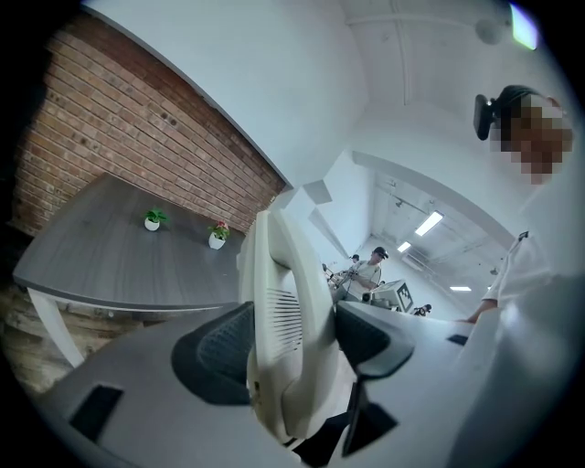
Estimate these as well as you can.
> Range to the spot at pixel (290, 154)?
1. 69.7 inches
2. 41.0 inches
3. 14.2 inches
4. 24.2 inches
2.
> What's the camera depth reading for the white shell at (285, 312)?
1. 26.7 inches
2. 7.9 inches
3. 4.3 inches
4. 14.5 inches
3.
> checking depth order, the spot at pixel (315, 296) or the spot at pixel (303, 129) nearer the camera?
1. the spot at pixel (315, 296)
2. the spot at pixel (303, 129)
1.
> Which of the spot at pixel (320, 113) and the spot at pixel (388, 201) is at the front, depth-wise?
1. the spot at pixel (320, 113)
2. the spot at pixel (388, 201)
1.
> Has the spot at pixel (208, 209) got more than 20 inches of space between it and the camera?
1. No
2. Yes
2.
> Find the depth of the spot at pixel (314, 112).
1. 23.7 inches
2. 37.4 inches
2.
> How far would I have to move to get from the white shell at (285, 312) to the spot at pixel (290, 154) in a straight line?
1. 46.7 inches
2. 95.7 inches
1.
